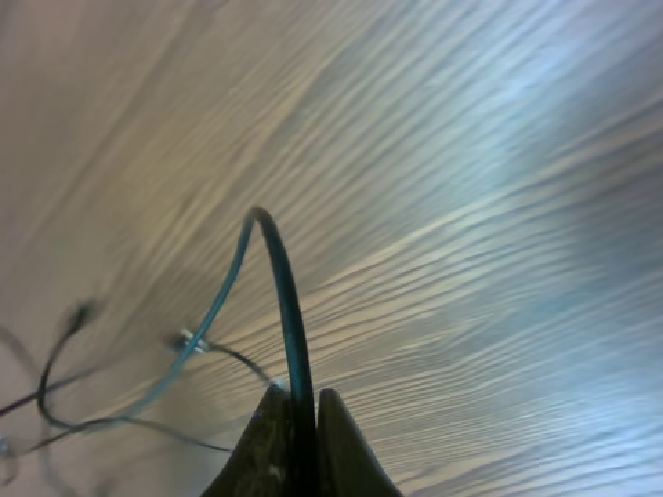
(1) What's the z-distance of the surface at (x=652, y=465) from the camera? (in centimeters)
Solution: 27.0
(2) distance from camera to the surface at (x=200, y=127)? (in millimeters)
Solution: 343
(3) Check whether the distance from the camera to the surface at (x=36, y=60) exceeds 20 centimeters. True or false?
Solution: True
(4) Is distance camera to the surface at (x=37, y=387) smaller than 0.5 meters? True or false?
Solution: False
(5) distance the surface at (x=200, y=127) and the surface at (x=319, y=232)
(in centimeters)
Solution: 12.5
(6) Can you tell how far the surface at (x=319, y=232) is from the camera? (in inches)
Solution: 12.8
